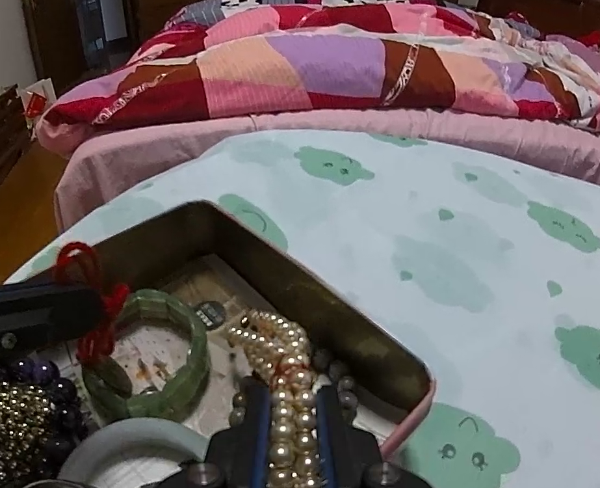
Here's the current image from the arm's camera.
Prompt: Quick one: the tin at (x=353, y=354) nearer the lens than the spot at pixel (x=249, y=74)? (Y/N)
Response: Y

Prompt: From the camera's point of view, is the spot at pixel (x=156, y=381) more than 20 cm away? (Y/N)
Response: N

